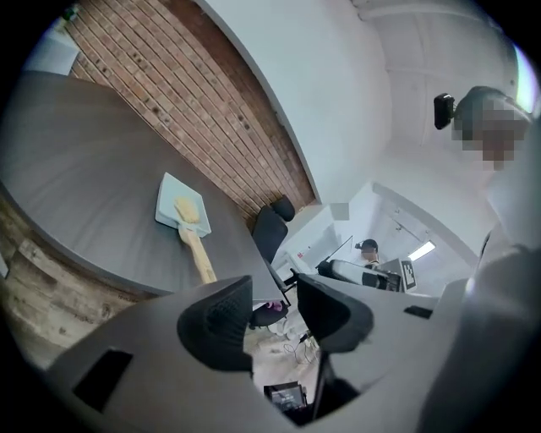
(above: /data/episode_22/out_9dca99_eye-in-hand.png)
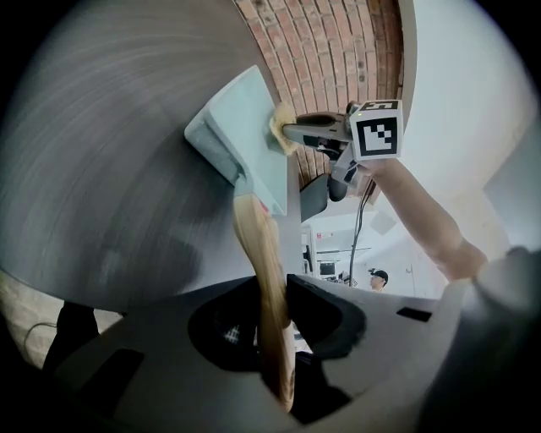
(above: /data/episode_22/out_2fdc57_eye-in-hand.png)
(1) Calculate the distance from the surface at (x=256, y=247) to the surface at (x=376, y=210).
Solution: 148.2 cm.
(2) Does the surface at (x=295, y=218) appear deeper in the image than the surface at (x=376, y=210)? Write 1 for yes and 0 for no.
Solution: 0
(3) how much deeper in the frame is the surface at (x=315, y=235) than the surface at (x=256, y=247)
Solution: 153.2 cm.
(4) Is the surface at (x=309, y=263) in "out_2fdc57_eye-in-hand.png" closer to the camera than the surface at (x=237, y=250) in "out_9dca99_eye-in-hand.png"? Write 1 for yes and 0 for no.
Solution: 0
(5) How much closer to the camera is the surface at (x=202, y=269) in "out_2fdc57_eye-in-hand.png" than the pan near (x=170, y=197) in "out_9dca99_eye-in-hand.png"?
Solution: 23.5 cm.
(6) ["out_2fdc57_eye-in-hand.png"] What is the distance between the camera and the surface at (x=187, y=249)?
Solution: 7.3 cm.
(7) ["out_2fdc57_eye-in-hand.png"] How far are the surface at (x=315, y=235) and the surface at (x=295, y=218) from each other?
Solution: 127.0 cm.
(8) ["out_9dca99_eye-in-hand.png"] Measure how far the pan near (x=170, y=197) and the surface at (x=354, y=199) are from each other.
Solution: 160.4 cm.
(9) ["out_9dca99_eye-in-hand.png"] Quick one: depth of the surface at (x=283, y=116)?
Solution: 71.6 cm.
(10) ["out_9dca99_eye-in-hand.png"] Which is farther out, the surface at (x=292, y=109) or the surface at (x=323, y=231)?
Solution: The surface at (x=323, y=231).
